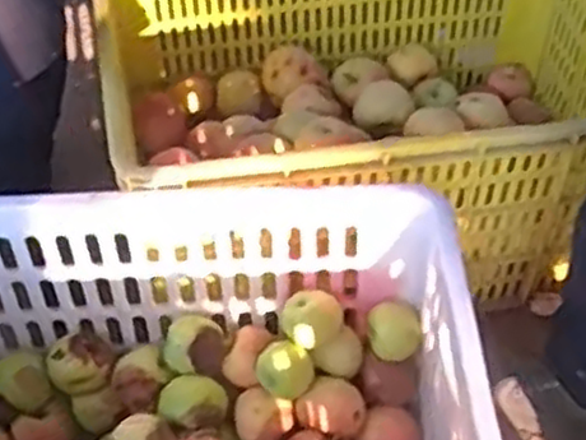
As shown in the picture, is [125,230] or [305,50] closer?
[125,230]

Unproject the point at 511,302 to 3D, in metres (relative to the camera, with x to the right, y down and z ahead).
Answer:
(0.263, 0.100, 1.119)

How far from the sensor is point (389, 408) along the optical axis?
3.180ft

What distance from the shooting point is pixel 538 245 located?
1.065 meters

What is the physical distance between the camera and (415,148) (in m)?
0.903

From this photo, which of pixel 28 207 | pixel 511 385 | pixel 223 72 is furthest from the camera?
pixel 223 72

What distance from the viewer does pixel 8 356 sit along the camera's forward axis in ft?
3.276

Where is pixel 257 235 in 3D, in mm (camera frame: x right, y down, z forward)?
(-34, 15, 914)

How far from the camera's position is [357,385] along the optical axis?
97.1 centimetres

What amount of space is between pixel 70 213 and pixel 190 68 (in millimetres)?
459

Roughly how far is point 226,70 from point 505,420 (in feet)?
1.946

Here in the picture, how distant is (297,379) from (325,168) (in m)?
0.208

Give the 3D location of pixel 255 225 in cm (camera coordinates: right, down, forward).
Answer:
(-3.6, 0.5, 91.0)

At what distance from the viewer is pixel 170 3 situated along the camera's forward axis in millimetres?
1216

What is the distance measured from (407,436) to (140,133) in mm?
497

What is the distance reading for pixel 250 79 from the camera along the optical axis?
4.124 feet

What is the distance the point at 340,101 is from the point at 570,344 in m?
0.491

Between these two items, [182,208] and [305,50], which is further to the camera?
[305,50]

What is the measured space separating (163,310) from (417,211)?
0.953 feet

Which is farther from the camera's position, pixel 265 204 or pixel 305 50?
pixel 305 50

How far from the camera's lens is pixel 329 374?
3.110 ft

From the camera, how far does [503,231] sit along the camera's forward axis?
1.037m

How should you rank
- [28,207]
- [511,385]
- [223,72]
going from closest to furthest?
[28,207] < [511,385] < [223,72]
